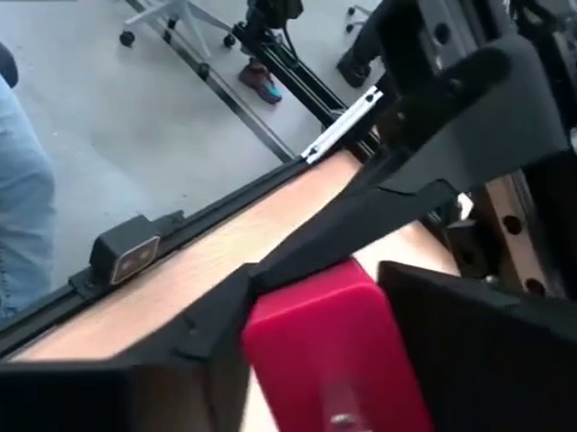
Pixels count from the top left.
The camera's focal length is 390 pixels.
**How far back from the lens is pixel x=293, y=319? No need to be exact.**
8 centimetres

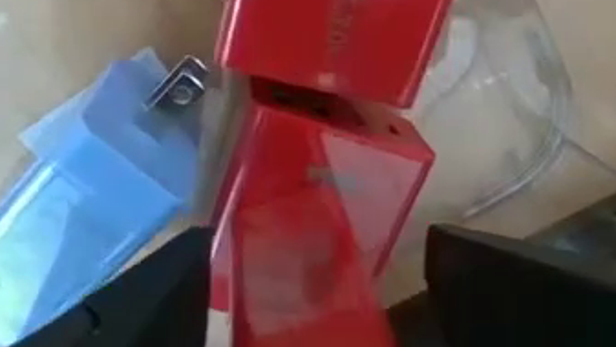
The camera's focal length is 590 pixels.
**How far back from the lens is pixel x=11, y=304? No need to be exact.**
12 centimetres

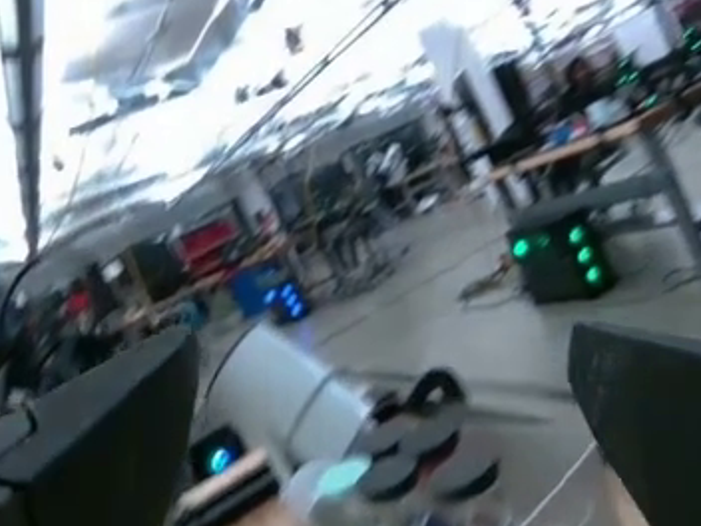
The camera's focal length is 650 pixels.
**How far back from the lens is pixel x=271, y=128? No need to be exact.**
523 centimetres

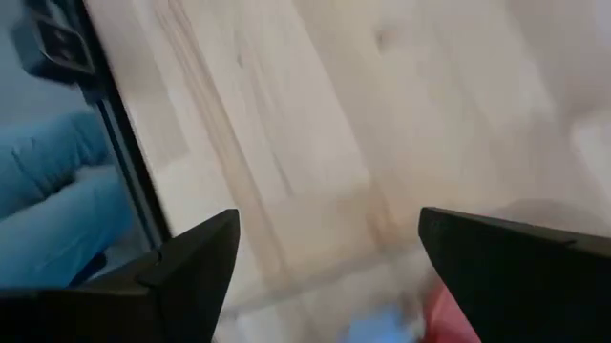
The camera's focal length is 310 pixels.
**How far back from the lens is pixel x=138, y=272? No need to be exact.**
6 centimetres

